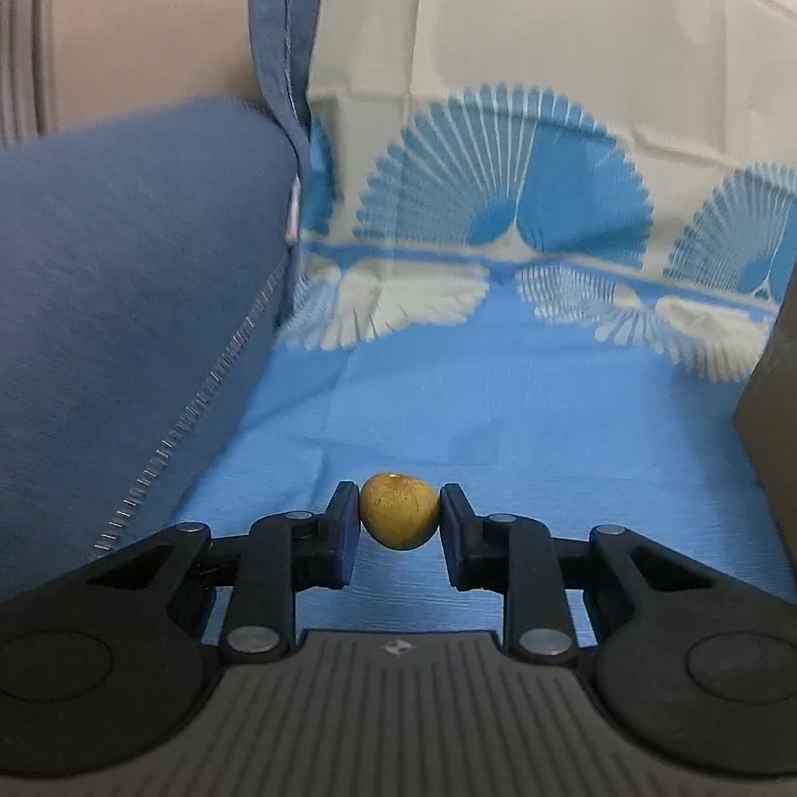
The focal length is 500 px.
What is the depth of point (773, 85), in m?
0.35
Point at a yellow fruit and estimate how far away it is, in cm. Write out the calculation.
Location: (400, 511)
Opposite edges: (399, 474), (399, 550)
Apparent size = 550 - 474 = 76 px
Real size ≈ 2.3 cm
Distance from the camera = focal length × real size / apparent size = 500 × 2.3 / 76 = 15.1 cm
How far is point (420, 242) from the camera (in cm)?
43.7
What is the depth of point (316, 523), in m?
0.11
